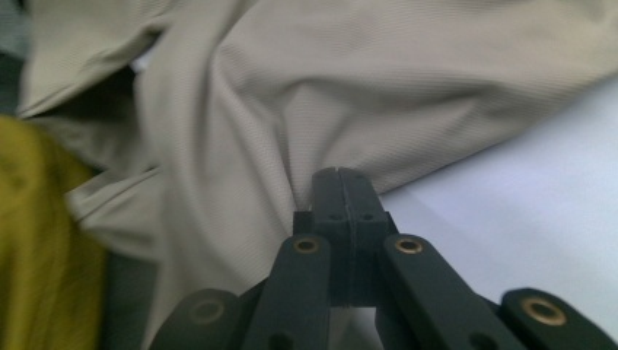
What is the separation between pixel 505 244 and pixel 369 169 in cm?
4.4

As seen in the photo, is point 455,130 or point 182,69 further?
point 182,69

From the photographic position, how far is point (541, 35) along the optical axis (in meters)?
0.11

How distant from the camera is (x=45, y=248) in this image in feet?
0.53

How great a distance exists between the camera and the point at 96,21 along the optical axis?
0.505ft

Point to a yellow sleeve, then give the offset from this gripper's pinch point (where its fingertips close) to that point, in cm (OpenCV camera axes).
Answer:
(37, 247), offset (-14.6, 3.0, 4.6)

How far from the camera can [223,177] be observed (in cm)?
10.2

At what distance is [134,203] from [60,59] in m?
0.08

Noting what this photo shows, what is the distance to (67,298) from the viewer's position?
16.0 centimetres

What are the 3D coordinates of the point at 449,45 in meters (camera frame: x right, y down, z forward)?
(0.047, -0.043, 0.106)

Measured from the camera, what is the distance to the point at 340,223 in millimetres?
75

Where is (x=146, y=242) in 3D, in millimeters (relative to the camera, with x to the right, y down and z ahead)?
(-92, 39, 179)

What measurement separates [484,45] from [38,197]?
0.729 ft

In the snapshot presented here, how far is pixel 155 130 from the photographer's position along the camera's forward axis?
0.12m

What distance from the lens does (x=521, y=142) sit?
9.6cm

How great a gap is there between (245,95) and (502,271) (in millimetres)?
97

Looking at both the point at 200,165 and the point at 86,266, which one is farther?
the point at 86,266

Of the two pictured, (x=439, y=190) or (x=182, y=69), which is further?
(x=182, y=69)
